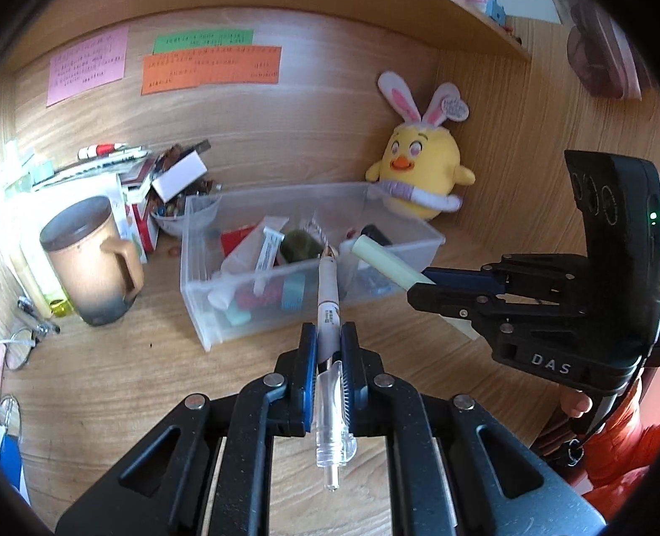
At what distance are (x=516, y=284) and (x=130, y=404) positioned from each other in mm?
309

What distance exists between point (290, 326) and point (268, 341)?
27 millimetres

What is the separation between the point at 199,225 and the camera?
11.55 inches

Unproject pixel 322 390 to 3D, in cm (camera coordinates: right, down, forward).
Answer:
(-0.3, 5.3, 10.3)

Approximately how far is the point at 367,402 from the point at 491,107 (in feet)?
1.574

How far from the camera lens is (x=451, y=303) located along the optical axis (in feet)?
0.441

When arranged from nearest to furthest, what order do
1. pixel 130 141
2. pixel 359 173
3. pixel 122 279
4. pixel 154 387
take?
1. pixel 154 387
2. pixel 122 279
3. pixel 130 141
4. pixel 359 173

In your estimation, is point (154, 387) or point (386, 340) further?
point (386, 340)

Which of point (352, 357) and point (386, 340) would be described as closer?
point (352, 357)

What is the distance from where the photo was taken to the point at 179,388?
0.170m

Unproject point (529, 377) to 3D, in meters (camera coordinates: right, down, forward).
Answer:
(0.222, 0.123, 0.204)

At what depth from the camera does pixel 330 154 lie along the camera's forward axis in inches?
17.08

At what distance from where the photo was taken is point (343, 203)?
1.199ft

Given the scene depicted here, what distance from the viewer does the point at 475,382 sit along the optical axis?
20.4 cm

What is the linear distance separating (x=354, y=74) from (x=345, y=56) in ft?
0.127

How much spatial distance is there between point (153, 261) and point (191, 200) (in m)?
0.102

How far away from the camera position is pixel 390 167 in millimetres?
408

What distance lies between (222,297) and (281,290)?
48 mm

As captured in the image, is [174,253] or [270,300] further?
[174,253]

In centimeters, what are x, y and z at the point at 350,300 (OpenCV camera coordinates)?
(2.1, 3.2, 25.9)

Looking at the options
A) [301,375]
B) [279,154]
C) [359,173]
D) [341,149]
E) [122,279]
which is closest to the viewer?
[301,375]

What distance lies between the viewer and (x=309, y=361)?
0.299ft

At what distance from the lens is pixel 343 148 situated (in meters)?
0.438
